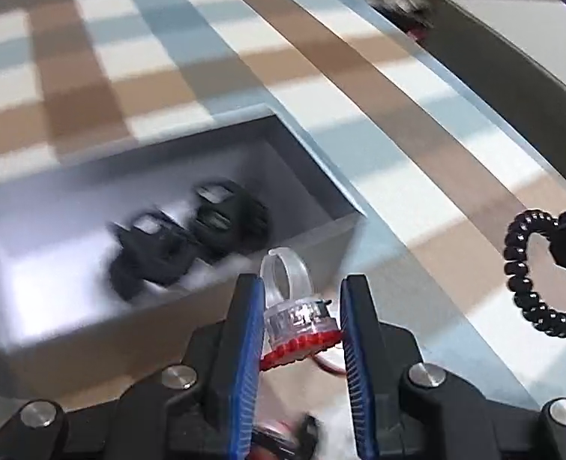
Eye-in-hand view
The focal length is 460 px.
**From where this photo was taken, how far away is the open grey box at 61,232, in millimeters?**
251

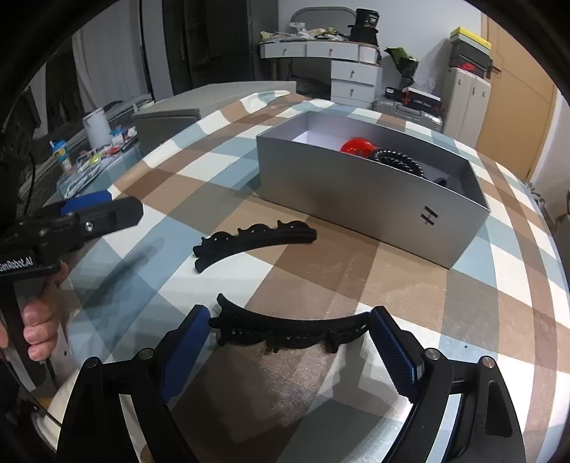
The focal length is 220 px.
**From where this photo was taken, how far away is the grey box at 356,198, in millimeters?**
152

